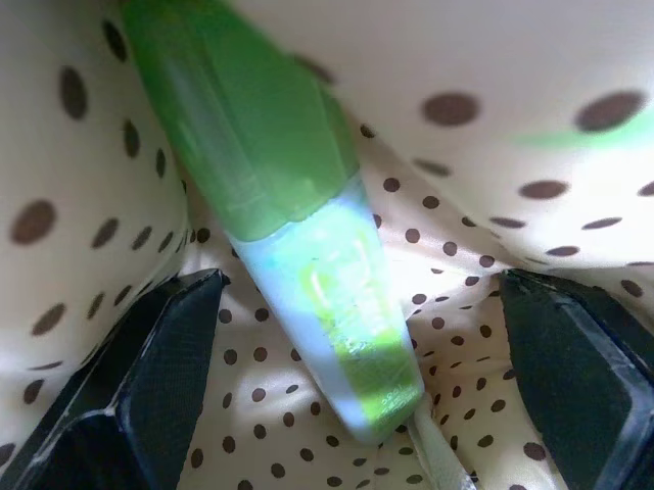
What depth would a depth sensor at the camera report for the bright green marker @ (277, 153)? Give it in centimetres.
6.3 centimeters
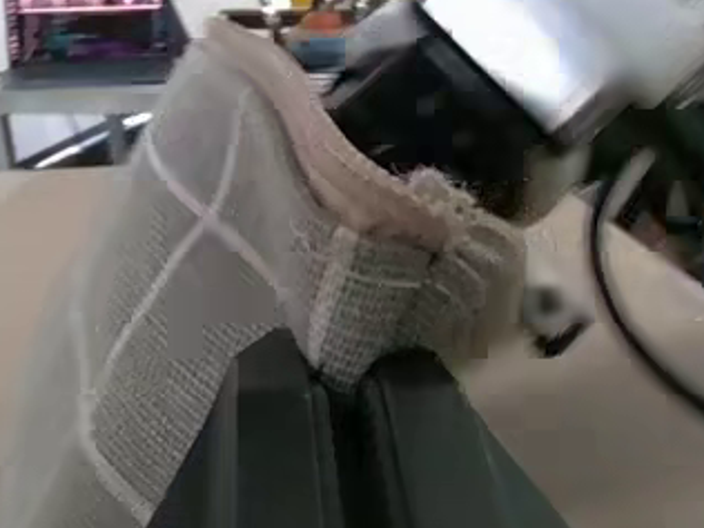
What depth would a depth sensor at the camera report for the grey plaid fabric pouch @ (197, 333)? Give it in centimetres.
11.2 centimeters
